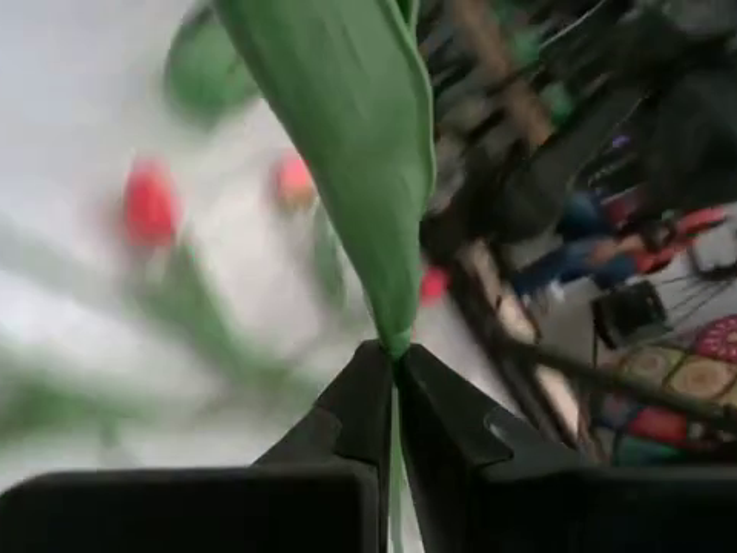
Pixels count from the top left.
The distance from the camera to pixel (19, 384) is 8.5 in.
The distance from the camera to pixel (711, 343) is 121.1 in.
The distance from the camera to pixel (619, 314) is 164.7 in.
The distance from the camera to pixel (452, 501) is 2.7 in.
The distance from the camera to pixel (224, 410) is 11.6 in.
